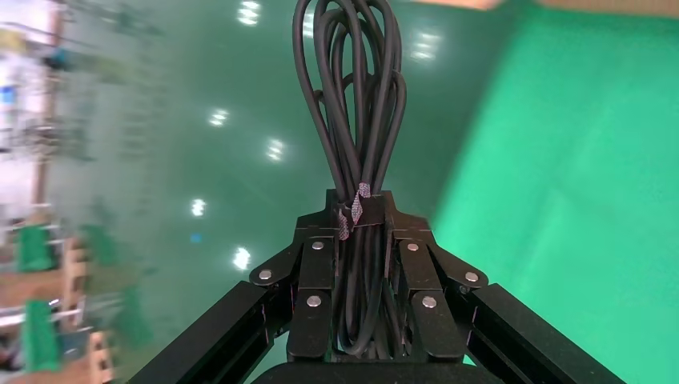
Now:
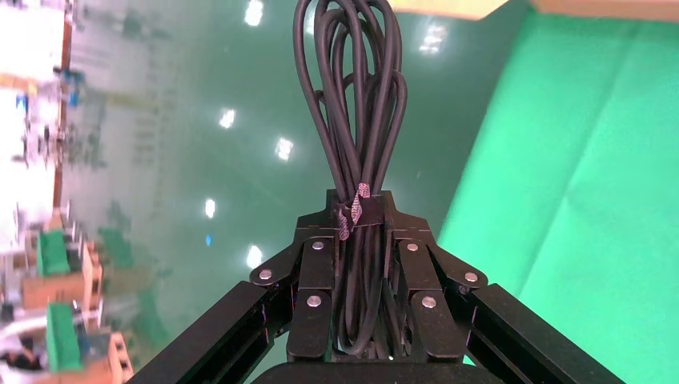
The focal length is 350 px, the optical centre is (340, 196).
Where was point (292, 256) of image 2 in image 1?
on the gripper
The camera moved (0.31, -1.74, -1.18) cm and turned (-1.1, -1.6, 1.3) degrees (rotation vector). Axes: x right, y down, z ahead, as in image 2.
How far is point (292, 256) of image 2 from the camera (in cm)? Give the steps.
In image 1: it moves with the camera, so can't triangulate
Estimated depth ~ 12.0 cm
